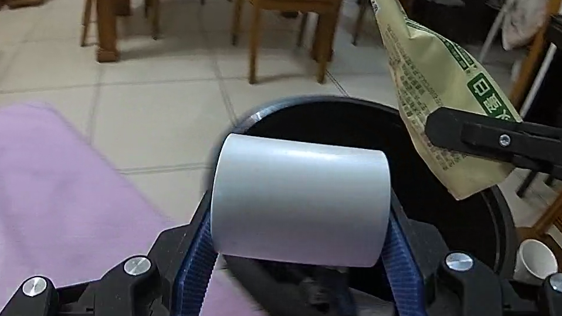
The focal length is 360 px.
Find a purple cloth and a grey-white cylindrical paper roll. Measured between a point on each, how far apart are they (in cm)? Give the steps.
Purple cloth: at (5, 197), depth ≈ 20.3 cm
Grey-white cylindrical paper roll: at (285, 200), depth ≈ 9.0 cm
Offset in the image plane ≈ 22.6 cm
Depth offset = 20.3 - 9.0 = 11.3 cm
Distance = √(offset in the image plane² + depth offset²) = √(22.6² + 11.3²) = 25.3 cm
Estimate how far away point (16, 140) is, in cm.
25.1
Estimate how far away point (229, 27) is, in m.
2.430
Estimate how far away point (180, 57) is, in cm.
198.1
